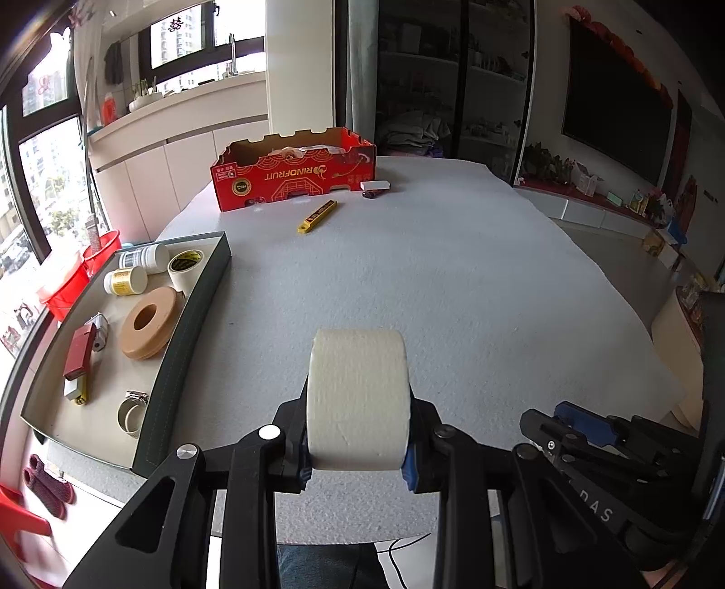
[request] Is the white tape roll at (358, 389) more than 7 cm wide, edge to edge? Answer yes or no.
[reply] No.
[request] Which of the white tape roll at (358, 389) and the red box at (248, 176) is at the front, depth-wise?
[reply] The white tape roll.
